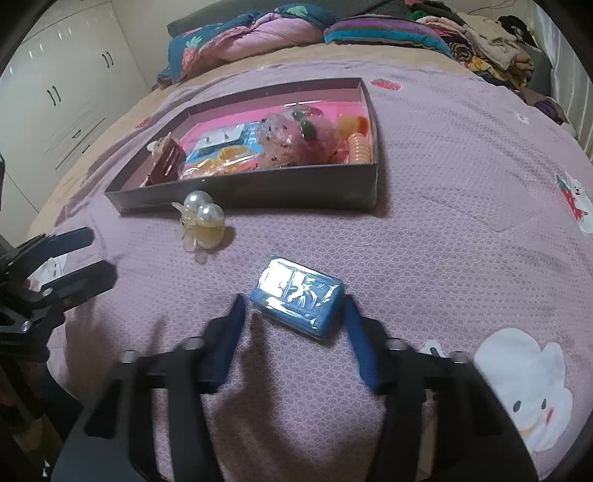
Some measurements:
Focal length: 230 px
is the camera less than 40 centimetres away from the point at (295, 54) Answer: No
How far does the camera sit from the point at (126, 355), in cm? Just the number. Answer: 6.2
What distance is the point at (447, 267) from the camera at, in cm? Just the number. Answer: 11.5
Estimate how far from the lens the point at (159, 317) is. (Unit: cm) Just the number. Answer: 13.6
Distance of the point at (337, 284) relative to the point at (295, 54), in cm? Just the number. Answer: 95.0
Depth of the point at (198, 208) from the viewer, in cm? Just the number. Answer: 15.3
